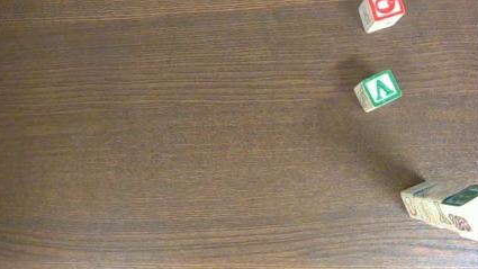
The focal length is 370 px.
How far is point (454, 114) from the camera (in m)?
0.376
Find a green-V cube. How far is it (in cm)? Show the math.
Pixel: (378, 91)
Endpoints: (371, 76), (384, 104)
Apparent size = sqrt((384 - 371)^2 + (104 - 76)^2) = 31 px
Actual size: about 3.0 cm
Depth = focal length * actual size / apparent size = 370 * 3.0 / 31 = 35.8 cm
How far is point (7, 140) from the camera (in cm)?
43.6
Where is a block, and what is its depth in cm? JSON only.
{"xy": [463, 208], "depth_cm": 26.2}
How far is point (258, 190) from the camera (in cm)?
39.9
